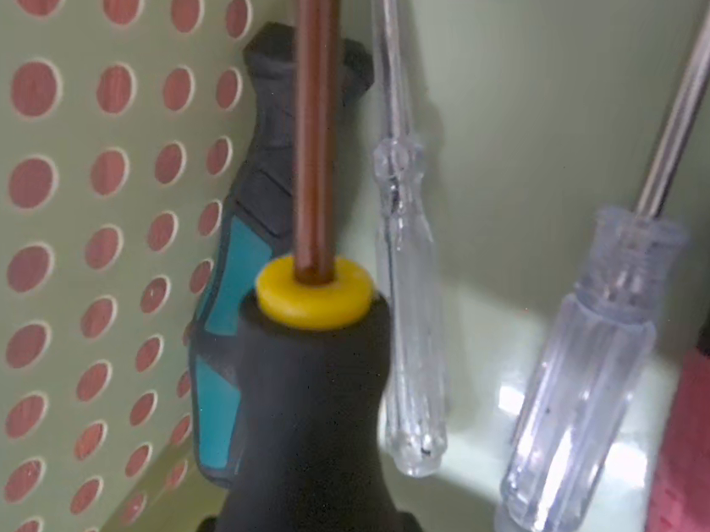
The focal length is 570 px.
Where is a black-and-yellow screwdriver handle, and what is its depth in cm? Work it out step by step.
Pixel: (308, 525)
Opposite edges: (226, 500), (390, 498)
Size in pixels = sqrt((390 - 226)^2 + (500 - 498)^2) = 164 px
Physical size: about 2.0 cm
Distance = focal length * physical size / size in pixels = 570 * 2.0 / 164 = 7.0 cm
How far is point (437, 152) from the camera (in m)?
0.12
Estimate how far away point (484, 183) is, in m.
0.12
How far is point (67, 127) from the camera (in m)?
0.10
